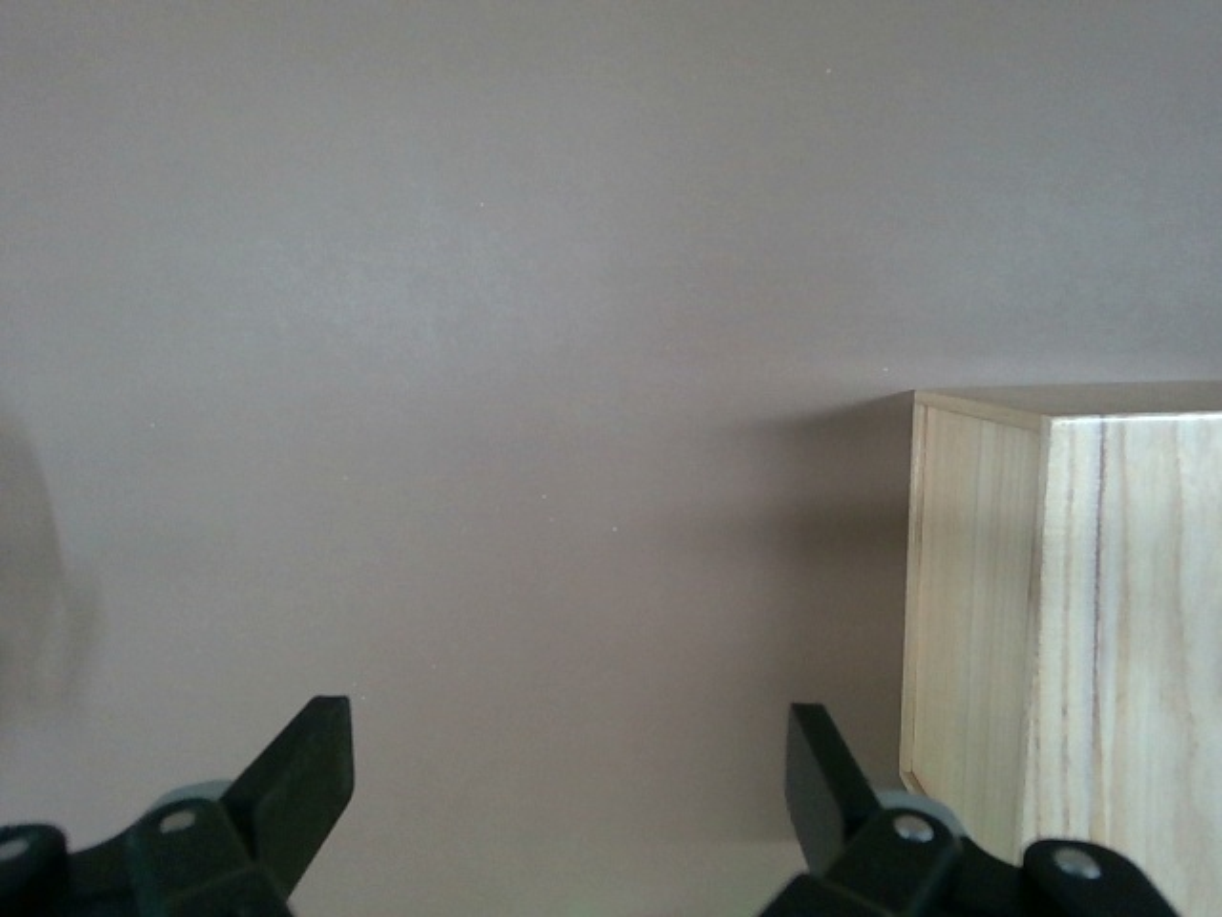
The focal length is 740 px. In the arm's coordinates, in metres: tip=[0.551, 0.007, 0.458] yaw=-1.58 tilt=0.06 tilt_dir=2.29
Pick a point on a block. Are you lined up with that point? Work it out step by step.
Block: at (1062, 635)
Where the gripper would land: (629, 470)
Error right in the picture ≈ 0.252 m
Error up in the picture ≈ -0.073 m
Picture right, in the arm's axes = (cos(yaw), sin(yaw)) = (cos(-1.58), sin(-1.58)) = (-0.009, -1.000)
Picture up, in the arm's axes = (-sin(yaw), cos(yaw)) = (1.000, -0.009)
Move = error right × picture right + error up × picture up = 0.252 × (-0.009, -1.000) + (-0.073) × (1.000, -0.009) = (-0.075, -0.251) m
Target = tip + move = (0.551, 0.007) + (-0.075, -0.251) = (0.476, -0.244) m
Length of the move = √((-0.075)² + (-0.251)²) = 0.262 m
Lined up (within 0.02 m)? 0.262 ≥ 0.02, so no
